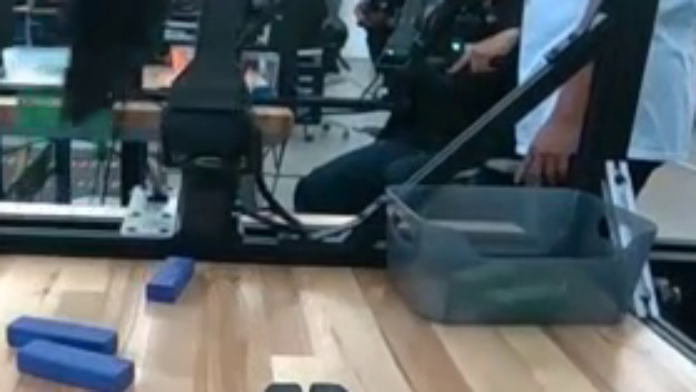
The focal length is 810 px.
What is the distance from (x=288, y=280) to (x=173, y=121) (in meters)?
0.177

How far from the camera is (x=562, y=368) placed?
59.7cm

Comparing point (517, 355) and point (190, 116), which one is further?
point (190, 116)

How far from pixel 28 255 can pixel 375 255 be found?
0.329 m

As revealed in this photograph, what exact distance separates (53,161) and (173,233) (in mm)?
1827

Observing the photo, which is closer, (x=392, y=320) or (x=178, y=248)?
(x=392, y=320)

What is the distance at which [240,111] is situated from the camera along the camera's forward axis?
72.5cm

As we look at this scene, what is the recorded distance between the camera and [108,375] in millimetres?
483

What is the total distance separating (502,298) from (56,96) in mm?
1448

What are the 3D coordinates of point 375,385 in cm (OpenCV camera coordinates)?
(1.7, 12.7, 53.9)

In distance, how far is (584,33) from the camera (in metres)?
0.765

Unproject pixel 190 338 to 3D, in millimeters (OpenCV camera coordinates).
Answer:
(-117, 105, 583)

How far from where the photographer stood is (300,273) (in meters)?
0.747

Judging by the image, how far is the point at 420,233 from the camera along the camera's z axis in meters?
0.677

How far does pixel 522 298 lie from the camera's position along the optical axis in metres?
0.648

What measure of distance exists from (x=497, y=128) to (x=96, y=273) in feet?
1.275

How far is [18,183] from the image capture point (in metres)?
2.025

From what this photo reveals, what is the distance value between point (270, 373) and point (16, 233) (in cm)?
33.8

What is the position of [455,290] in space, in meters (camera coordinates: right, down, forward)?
(0.081, 0.075, 0.642)

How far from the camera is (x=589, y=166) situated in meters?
0.795
